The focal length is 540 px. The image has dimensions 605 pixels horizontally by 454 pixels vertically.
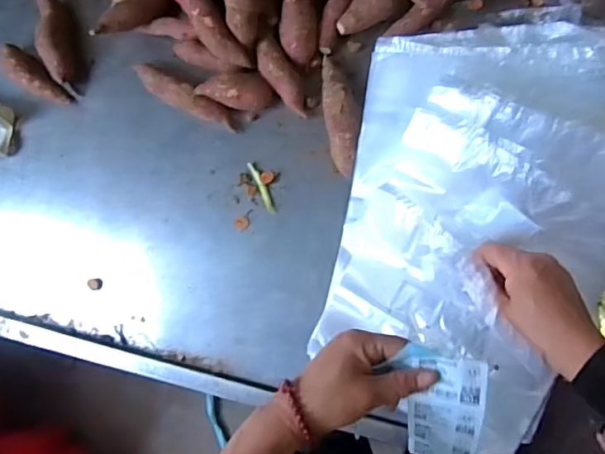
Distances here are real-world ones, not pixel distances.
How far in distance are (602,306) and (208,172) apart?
436mm

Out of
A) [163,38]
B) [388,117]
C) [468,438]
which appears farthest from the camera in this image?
[163,38]

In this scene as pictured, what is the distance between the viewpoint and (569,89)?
18.54 inches

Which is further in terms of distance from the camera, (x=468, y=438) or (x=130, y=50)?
(x=130, y=50)

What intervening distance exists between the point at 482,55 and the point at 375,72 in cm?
10.1

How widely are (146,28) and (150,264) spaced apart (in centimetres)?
27.7

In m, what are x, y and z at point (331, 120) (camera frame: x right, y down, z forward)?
(0.032, -0.113, 0.562)

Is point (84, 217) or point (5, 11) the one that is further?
point (5, 11)

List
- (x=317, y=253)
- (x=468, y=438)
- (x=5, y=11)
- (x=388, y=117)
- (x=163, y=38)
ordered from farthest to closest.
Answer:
(x=5, y=11), (x=163, y=38), (x=317, y=253), (x=388, y=117), (x=468, y=438)

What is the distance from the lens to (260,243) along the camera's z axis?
1.952 ft

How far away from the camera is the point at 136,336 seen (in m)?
0.613

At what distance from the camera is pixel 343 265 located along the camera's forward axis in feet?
1.876

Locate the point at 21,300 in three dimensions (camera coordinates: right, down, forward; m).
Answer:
(-0.318, 0.082, 0.642)

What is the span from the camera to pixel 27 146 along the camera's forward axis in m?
0.655

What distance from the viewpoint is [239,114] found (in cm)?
60.8

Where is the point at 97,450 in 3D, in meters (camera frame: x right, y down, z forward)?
(-0.525, 0.574, 1.473)

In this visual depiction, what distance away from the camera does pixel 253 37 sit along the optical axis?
58.0cm

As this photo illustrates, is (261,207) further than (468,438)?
Yes

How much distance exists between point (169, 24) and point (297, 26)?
15.8cm

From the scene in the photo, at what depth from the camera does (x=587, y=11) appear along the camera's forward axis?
0.525 meters

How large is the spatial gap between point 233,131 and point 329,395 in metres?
0.322

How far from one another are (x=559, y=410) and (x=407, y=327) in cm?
17.5

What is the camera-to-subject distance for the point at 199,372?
1.963ft
